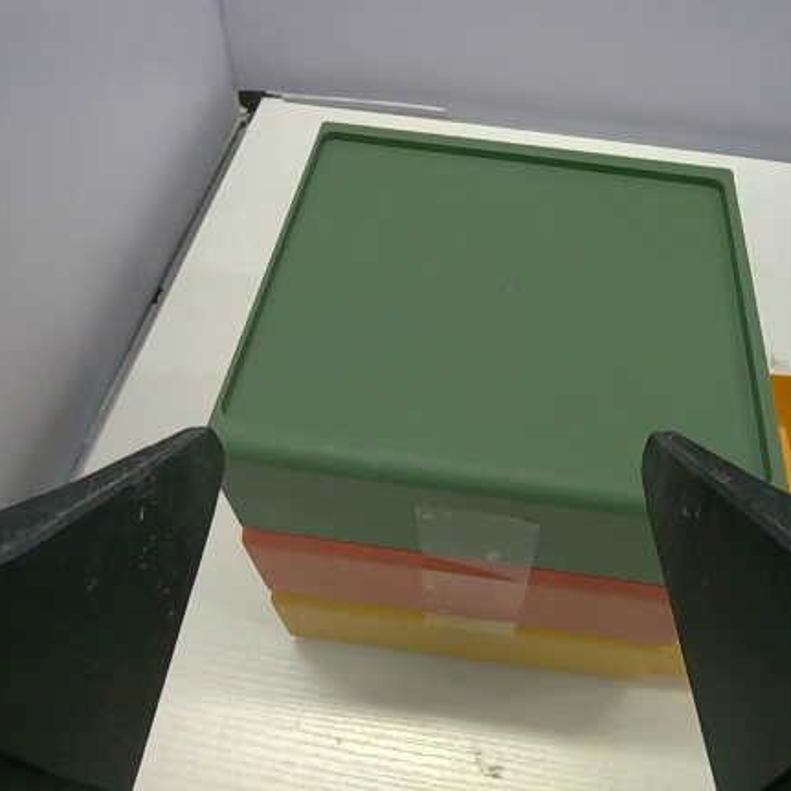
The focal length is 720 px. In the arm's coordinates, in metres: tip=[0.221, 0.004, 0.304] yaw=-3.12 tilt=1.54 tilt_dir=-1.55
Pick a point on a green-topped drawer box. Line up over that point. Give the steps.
Green-topped drawer box: at (494, 314)
Spot straight below the gripper: (427, 728)
Error right in the image ≈ 0.022 m
Error up in the image ≈ 0.108 m
Image right, in the arm's axes = (cos(yaw), sin(yaw)) = (cos(-3.12), sin(-3.12)) = (-1.000, -0.022)
Image up, in the arm's axes = (-sin(yaw), cos(yaw)) = (0.022, -1.000)
Move = error right × image right + error up × image up = 0.022 × (-1.000, -0.022) + 0.108 × (0.022, -1.000) = (-0.020, -0.108) m
Target = tip + move = (0.221, 0.004) + (-0.020, -0.108) = (0.201, -0.104) m
Length of the move = √((-0.020)² + (-0.108)²) = 0.110 m
Lined up to begin with (within 0.02 m)? 0.110 ≥ 0.02, so no
